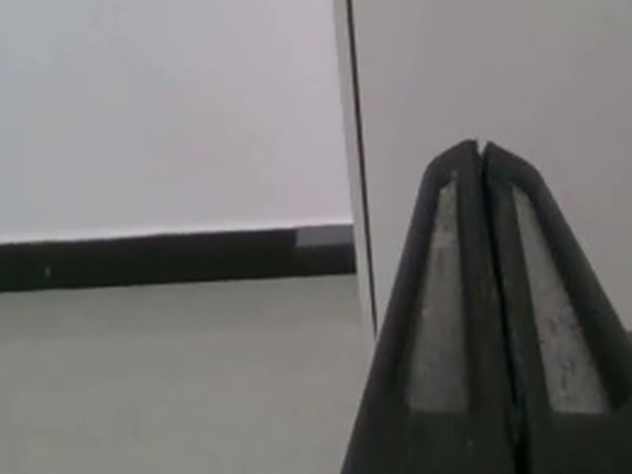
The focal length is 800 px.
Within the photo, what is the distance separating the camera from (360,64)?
1.510 feet

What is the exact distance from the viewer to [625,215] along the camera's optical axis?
523 millimetres

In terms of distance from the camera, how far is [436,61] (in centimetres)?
45.9

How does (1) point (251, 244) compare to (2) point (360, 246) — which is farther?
(1) point (251, 244)

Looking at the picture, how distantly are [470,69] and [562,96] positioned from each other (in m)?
0.062

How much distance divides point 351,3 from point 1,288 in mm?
550

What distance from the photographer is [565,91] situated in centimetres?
46.8

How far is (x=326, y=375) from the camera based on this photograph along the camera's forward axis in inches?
28.93

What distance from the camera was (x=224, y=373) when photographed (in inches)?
29.38

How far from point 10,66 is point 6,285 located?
0.234 metres

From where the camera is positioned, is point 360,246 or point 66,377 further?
point 66,377

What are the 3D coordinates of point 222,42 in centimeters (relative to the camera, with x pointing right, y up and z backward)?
(-8.0, 16.9, -69.5)

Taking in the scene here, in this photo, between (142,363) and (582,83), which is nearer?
(582,83)

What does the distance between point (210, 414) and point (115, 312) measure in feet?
0.540

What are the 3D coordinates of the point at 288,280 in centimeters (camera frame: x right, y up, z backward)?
(-2.7, -4.4, -82.2)

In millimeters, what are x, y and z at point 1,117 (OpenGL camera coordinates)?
(-280, 108, -745)

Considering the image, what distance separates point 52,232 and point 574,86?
54.5 cm

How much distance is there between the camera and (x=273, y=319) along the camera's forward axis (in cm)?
78.9

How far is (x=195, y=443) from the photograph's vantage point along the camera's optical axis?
27.40 inches

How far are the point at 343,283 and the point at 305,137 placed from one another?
0.532 feet

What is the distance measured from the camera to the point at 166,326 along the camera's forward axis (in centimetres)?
79.4
